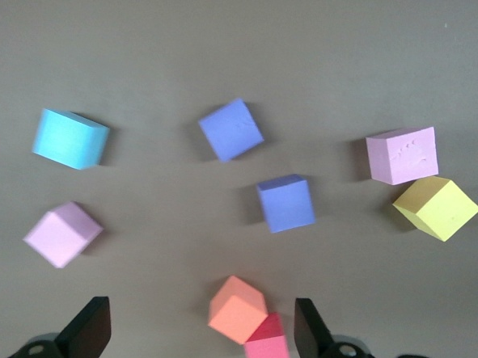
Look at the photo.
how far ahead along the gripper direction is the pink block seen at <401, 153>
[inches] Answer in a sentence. Projected onto the approach axis, the distance from the fingertips to the pink block seen at <401, 153> comes to 9.6 in.
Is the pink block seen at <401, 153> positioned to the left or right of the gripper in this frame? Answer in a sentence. The side of the gripper that the pink block seen at <401, 153> is on is the right.
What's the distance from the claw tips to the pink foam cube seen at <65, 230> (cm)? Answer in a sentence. Measured from the fingertips, the pink foam cube seen at <65, 230> is 33.1 cm away.
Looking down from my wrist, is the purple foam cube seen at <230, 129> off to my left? Nope.
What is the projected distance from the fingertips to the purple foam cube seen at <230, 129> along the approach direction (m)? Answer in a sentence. In the pointing direction, the distance still to close between the jaws and the purple foam cube seen at <230, 129> is 0.241 m.
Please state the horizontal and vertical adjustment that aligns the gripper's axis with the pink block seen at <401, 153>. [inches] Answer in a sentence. The in-plane displacement from the gripper axis to the pink block seen at <401, 153> amounts to 9.5 in right and 3.8 in up.
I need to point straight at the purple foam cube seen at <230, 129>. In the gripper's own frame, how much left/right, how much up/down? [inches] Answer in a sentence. The in-plane displacement from the gripper axis to the purple foam cube seen at <230, 129> amounts to 0.8 in right and 5.0 in up.
